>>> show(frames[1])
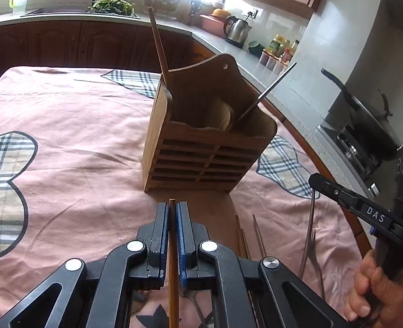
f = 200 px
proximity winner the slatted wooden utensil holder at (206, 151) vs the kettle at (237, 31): The slatted wooden utensil holder
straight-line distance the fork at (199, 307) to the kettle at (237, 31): 153.5 cm
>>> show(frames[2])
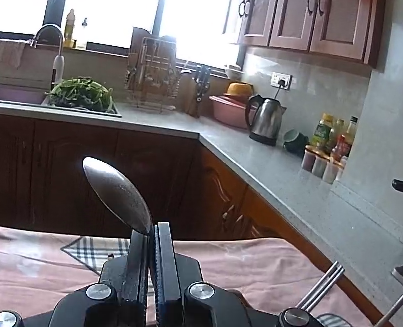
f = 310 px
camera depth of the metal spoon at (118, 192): 10.2 cm
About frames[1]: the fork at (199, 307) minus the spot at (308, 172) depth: -27.8 cm
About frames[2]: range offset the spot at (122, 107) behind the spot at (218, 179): 30.6 cm
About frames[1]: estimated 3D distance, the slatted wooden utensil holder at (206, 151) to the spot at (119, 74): 36.7 cm
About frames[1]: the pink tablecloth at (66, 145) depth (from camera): 24.4 cm
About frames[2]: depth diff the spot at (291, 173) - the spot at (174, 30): -74.8 cm
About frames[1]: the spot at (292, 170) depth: 43.1 cm
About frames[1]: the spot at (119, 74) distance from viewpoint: 44.3 cm
